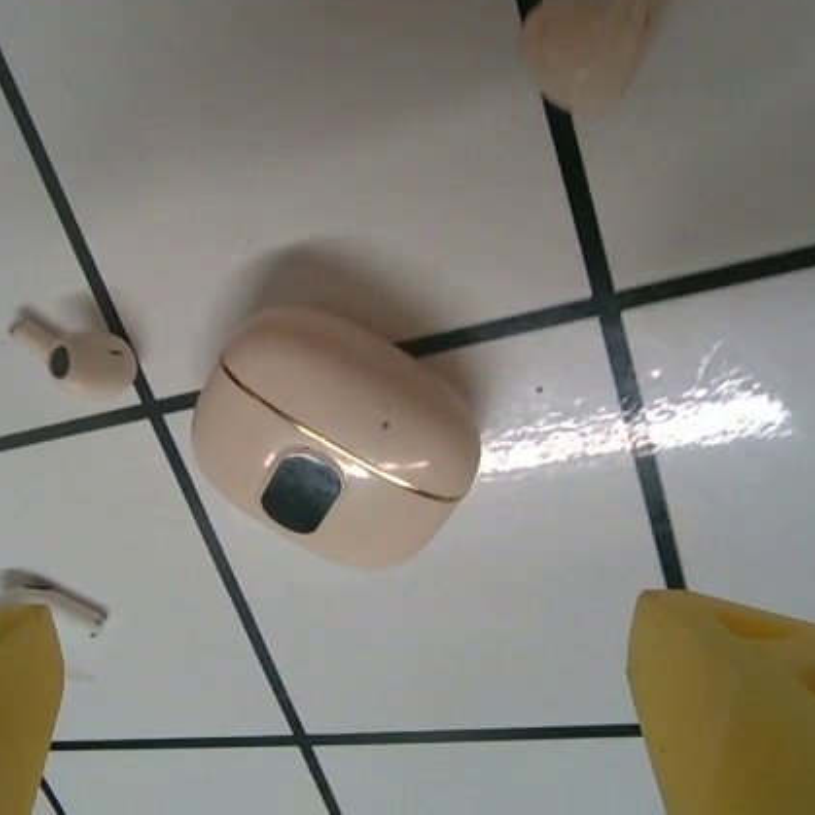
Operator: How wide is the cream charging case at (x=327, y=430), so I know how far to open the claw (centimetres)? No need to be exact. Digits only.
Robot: 5
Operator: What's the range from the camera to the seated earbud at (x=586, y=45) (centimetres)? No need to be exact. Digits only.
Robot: 12
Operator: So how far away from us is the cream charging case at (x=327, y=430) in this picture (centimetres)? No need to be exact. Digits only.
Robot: 14
